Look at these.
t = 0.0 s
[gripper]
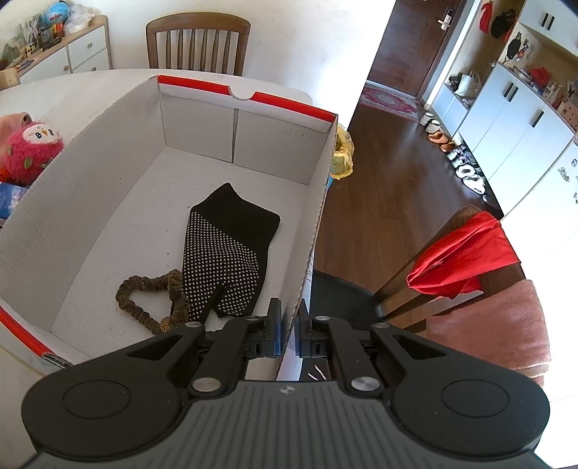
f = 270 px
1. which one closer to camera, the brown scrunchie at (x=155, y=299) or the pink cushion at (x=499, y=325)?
The brown scrunchie is closest.
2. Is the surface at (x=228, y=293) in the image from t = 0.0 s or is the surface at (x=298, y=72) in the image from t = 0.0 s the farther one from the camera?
That would be the surface at (x=298, y=72) in the image from t = 0.0 s.
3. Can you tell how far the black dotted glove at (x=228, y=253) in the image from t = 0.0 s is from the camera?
240 millimeters or so.
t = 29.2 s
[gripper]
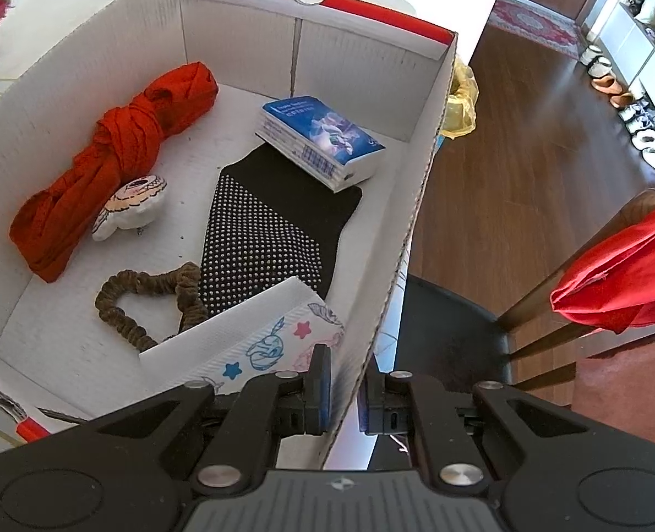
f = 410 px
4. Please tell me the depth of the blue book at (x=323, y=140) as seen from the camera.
Around 239 millimeters.
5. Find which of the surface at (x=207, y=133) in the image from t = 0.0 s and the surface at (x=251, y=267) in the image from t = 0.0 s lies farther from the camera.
I'd go with the surface at (x=207, y=133) in the image from t = 0.0 s.
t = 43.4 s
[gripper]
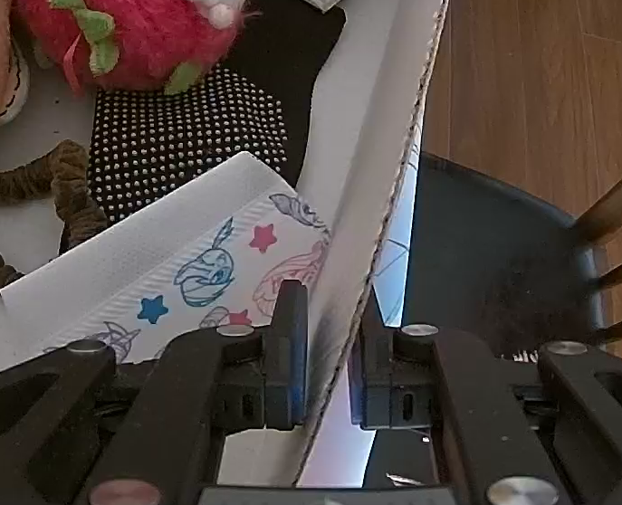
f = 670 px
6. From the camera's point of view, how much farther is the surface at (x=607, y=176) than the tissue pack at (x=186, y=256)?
908 millimeters, approximately.
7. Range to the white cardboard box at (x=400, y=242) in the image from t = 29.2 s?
It's 144 millimeters away.
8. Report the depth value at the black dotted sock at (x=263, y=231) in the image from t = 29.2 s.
It's roughly 239 millimeters from the lens.
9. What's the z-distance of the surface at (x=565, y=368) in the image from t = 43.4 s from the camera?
Around 81 millimeters.
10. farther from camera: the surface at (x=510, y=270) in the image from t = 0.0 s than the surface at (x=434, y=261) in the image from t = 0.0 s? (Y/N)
N
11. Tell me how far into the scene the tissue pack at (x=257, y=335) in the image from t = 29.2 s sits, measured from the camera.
179 millimeters from the camera.
